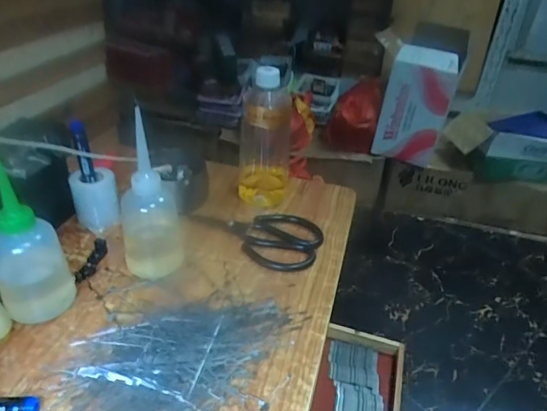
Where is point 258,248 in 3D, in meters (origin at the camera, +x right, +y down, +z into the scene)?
(-0.019, 0.053, 0.550)

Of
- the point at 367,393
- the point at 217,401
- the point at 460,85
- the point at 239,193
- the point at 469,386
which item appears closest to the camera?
the point at 217,401

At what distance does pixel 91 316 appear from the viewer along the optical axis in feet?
1.468

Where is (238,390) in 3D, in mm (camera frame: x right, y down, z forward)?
(-31, 162, 388)

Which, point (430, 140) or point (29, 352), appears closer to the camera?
point (29, 352)

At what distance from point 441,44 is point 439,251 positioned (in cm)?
83.2

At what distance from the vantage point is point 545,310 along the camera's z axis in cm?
156.5

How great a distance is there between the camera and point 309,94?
2.148m

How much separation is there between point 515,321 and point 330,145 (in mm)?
1027

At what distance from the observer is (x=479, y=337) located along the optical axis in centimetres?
141.8

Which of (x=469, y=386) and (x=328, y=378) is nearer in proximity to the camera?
(x=328, y=378)

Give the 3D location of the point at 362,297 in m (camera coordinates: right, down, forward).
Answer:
(0.311, 0.322, 1.549)

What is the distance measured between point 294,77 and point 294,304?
1849 millimetres

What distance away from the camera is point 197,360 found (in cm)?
40.2

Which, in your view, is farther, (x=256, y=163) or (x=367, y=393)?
(x=367, y=393)

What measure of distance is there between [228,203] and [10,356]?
1.039 ft

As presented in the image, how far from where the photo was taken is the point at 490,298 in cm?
159.3

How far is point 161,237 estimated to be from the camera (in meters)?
0.507

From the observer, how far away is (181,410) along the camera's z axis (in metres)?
0.366

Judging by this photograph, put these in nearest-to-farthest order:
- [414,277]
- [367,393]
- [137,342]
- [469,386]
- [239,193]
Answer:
[137,342]
[239,193]
[367,393]
[469,386]
[414,277]

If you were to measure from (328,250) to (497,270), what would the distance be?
1.433m

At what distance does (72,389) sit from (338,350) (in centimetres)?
84.7

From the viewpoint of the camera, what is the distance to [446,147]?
2.020m
